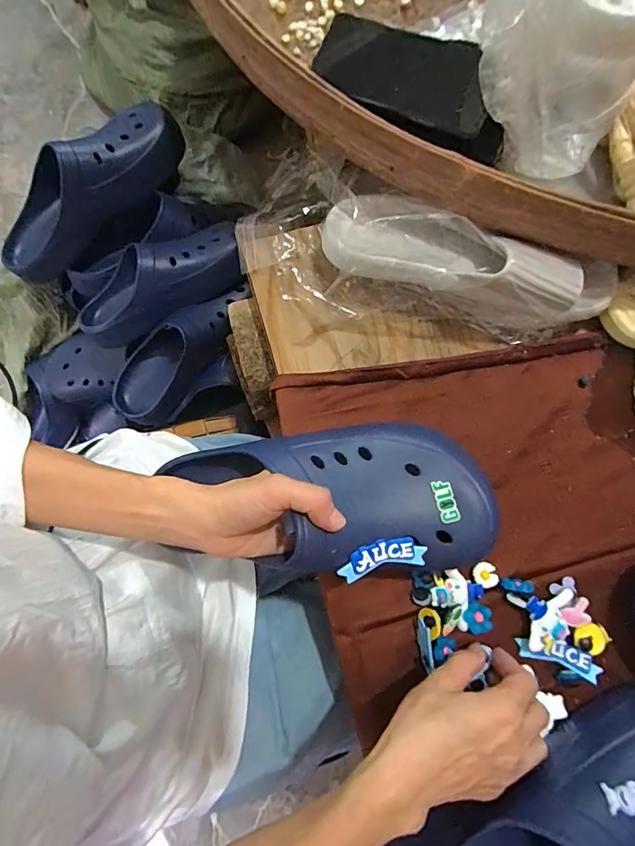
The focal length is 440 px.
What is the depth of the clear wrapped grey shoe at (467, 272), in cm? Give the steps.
Opposite edges: (323, 220), (600, 313)
Actual span parallel to the image plane ~ 25.6 cm
Apparent span = sqrt((600 - 323)**2 + (313 - 220)**2) = 292 px
Distance = focal length * actual span / apparent span = 440 * 25.6 / 292 = 38.6 cm
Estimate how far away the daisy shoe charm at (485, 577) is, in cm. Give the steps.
Opposite edges: (485, 561), (486, 589)
Actual span parallel to the image plane ~ 2.4 cm
Apparent span = sqrt((486 - 485)**2 + (589 - 561)**2) = 28 px
Distance = focal length * actual span / apparent span = 440 * 2.4 / 28 = 37.7 cm
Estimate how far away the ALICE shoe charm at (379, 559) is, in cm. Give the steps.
Opposite edges: (336, 571), (427, 549)
Actual span parallel to the image plane ~ 6.7 cm
Apparent span = sqrt((427 - 336)**2 + (571 - 549)**2) = 94 px
Distance = focal length * actual span / apparent span = 440 * 6.7 / 94 = 31.4 cm
